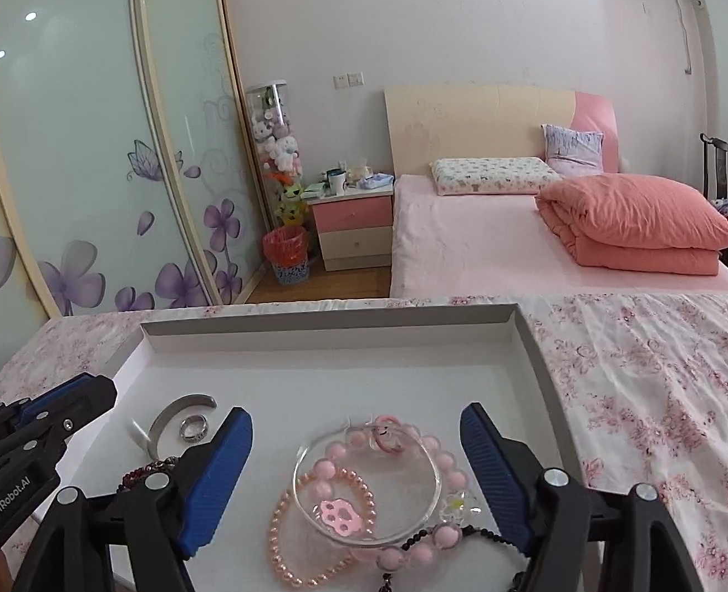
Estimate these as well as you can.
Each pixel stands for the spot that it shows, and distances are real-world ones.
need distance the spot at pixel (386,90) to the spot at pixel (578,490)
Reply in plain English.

About 2.07m apart.

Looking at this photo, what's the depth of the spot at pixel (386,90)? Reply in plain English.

1.72m from the camera.

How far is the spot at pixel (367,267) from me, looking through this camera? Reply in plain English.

That's 1.99m.

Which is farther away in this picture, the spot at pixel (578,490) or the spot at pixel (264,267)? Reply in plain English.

The spot at pixel (264,267) sits farther back.

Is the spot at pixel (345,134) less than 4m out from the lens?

yep

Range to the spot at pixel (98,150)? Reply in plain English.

Estimated at 0.86m.

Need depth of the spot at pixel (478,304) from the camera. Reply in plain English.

I'd estimate 0.23m.

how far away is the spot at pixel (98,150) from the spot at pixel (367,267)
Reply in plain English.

Estimated: 1.52m.

